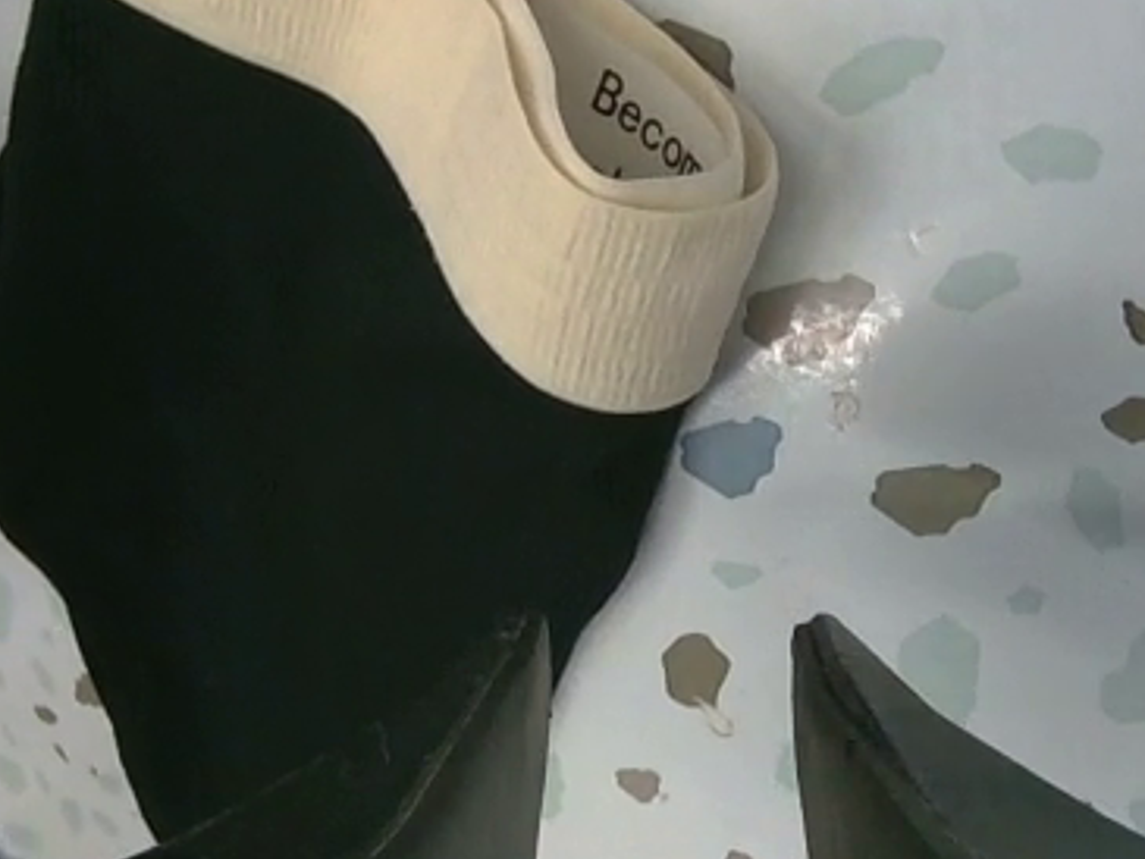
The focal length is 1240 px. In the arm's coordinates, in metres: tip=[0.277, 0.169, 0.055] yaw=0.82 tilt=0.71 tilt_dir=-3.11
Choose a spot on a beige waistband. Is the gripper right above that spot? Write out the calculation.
Beige waistband: at (403, 98)
Going straight down, the gripper lands at: (824, 508)
Offset right in the image ≈ -0.059 m
Offset up in the image ≈ 0.057 m
Image right, in the arm's axes = (cos(yaw), sin(yaw)) = (cos(0.82), sin(0.82)) = (0.682, 0.731)
Image up, in the arm's axes = (-sin(yaw), cos(yaw)) = (-0.731, 0.682)
Move = offset right × image right + offset up × image up = -0.059 × (0.682, 0.731) + 0.057 × (-0.731, 0.682) = (-0.082, -0.004) m
New position = tip + move = (0.277, 0.169) + (-0.082, -0.004) = (0.195, 0.165) m
Length of the move = √((-0.082)² + (-0.004)²) = 0.082 m
Lined up (within 0.02 m)? 0.082 ≥ 0.02, so no
